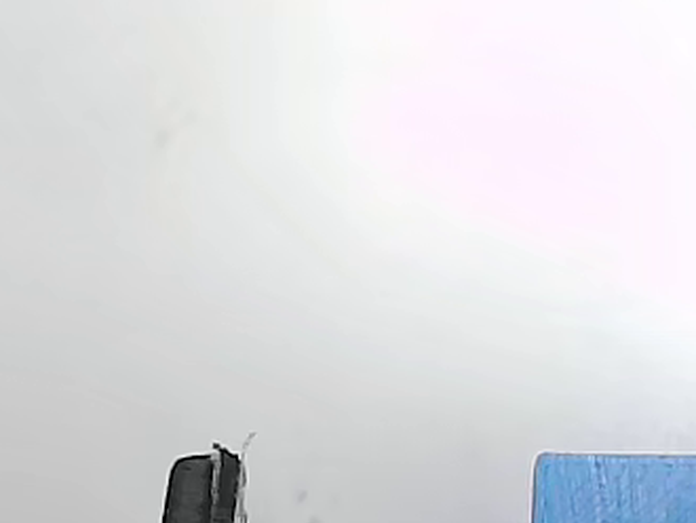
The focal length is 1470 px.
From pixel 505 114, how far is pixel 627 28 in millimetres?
25

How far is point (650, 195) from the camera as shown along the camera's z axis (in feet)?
0.705

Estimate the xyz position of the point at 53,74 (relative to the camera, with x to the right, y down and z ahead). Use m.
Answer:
(-0.047, -0.030, 0.229)

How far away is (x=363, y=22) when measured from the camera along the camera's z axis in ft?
0.754

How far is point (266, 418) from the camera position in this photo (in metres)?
0.208

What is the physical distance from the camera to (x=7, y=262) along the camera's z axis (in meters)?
0.218

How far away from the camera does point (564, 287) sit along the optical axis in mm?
212

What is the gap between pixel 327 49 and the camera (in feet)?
0.750

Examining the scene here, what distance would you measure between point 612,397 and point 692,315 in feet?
0.056

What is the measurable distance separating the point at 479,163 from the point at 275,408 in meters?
0.048

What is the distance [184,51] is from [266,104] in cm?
1.7

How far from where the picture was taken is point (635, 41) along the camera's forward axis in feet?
0.737

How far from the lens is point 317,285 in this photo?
0.705ft

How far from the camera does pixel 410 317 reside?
0.696 ft

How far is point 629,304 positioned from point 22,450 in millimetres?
91

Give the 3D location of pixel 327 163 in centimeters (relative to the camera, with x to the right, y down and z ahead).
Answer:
(-0.3, -1.5, 22.2)

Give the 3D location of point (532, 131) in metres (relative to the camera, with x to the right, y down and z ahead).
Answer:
(0.028, -0.020, 0.221)
